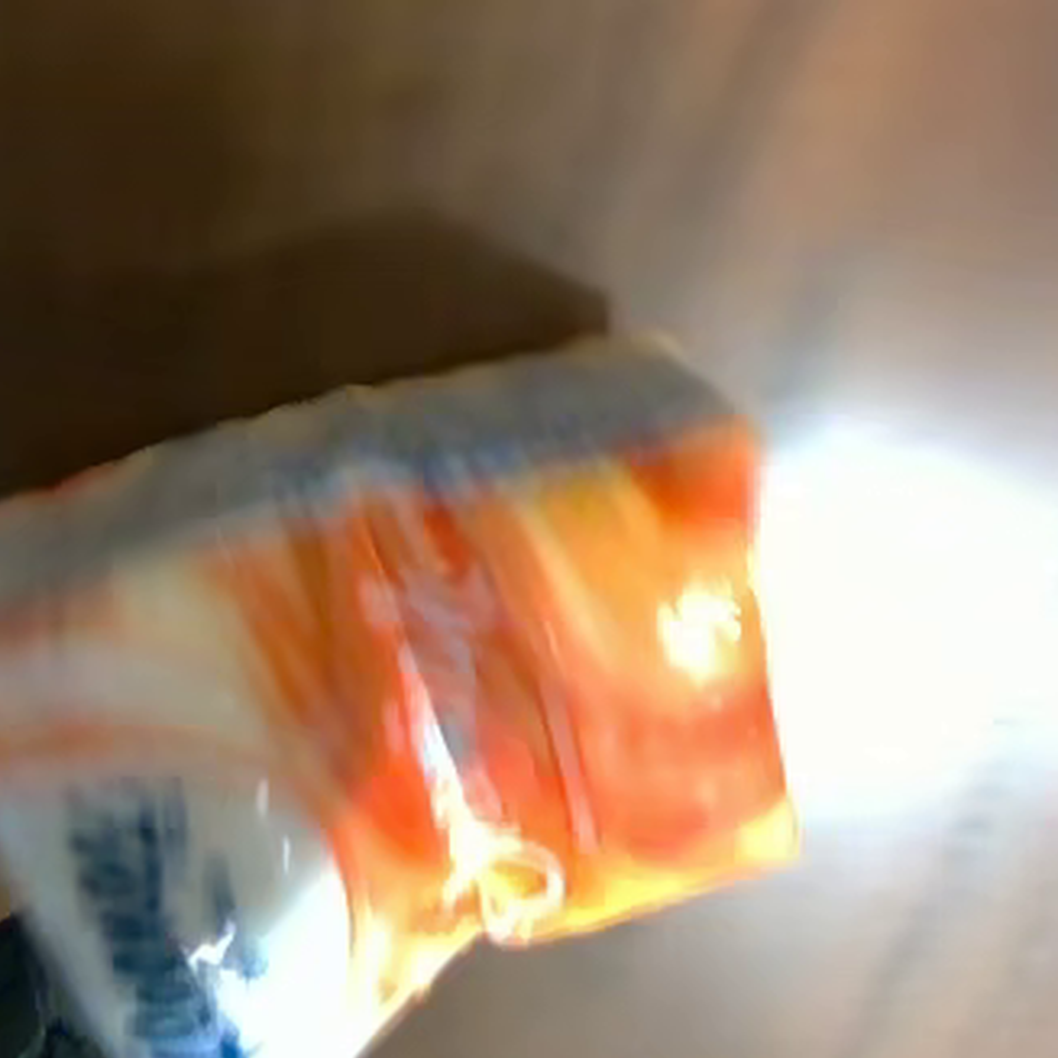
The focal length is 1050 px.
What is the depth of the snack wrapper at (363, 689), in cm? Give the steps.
Actual size ≈ 6.2 cm
Edges: (11, 881), (756, 476)
Size in pixels = sqrt((756 - 11)^2 + (881 - 476)^2) = 848 px
Distance from the camera = focal length * actual size / size in pixels = 1050 * 6.2 / 848 = 7.7 cm
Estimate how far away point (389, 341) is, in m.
0.104
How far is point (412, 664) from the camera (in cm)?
8.0
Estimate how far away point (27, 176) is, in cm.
8.9
